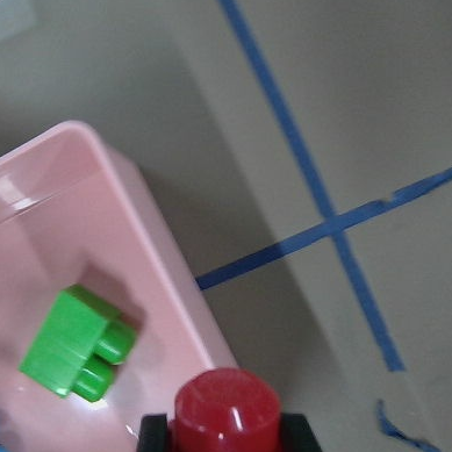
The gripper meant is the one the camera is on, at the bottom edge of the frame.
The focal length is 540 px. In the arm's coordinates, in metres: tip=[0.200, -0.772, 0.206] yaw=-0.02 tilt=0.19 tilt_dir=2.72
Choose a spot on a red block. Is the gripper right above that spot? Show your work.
Red block: at (229, 435)
Going straight down, the gripper lands at: (223, 447)
Offset right in the picture: about 0.005 m
Offset up in the picture: about 0.015 m
Picture right, in the arm's axes = (cos(yaw), sin(yaw)) = (cos(-0.02), sin(-0.02)) = (1.000, -0.020)
Picture up, in the arm's axes = (-sin(yaw), cos(yaw)) = (0.020, 1.000)
Move = offset right * picture right + offset up * picture up = 0.005 * (1.000, -0.020) + 0.015 * (0.020, 1.000) = (0.005, 0.015) m
Target = tip + move = (0.200, -0.772) + (0.005, 0.015) = (0.205, -0.757) m
Length of the move = sqrt(0.005^2 + 0.015^2) = 0.016 m
Lined up (within 0.02 m)? 0.016 < 0.02, so yes
